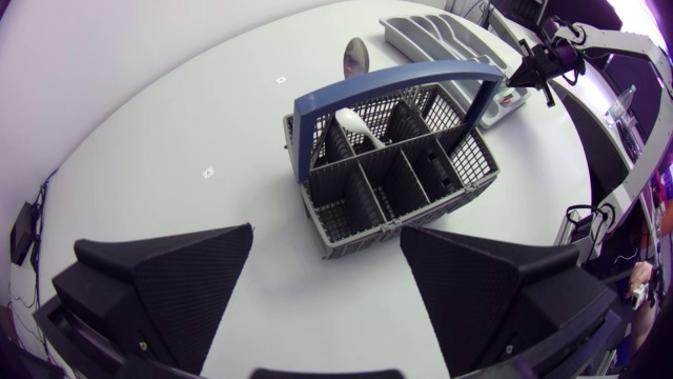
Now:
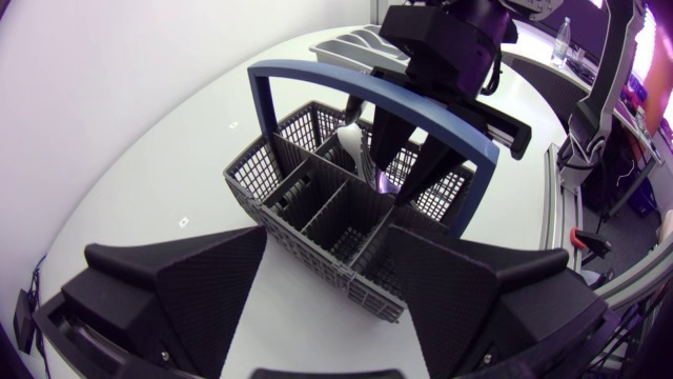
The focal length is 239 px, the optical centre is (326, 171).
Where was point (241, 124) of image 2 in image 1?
[287, 80]
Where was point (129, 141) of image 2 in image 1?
[165, 68]
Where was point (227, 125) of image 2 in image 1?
[273, 79]
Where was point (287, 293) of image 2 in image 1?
[294, 274]
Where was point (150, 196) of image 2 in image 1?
[177, 135]
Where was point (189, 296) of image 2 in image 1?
on the gripper
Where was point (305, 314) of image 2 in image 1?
[305, 297]
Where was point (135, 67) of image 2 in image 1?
out of view
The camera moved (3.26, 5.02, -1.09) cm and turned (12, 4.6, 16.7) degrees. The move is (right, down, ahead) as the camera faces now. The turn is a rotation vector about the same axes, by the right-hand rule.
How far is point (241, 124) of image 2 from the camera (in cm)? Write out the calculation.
Same point in image 1: (287, 80)
Lens distortion: small
With the camera's turn undone = (287, 80) rotated by (-12, -4.6, -16.7) degrees = (253, 149)
Parallax in y = 149 - 124 = 25 px
Pixels from centre = 149 - 171 = -22 px
Depth = (focal length * move down - pixels from centre * move ahead) / parallax = (239 * 5.02 - (-22) * (-1.09)) / 25 = (1199.78 - 23.98) / 25 = 1175.8 / 25 = 47.0 cm
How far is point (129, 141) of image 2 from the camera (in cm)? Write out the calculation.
Same point in image 1: (165, 68)
Lens distortion: too large to triangulate
Depth by eye: about 49.8 cm
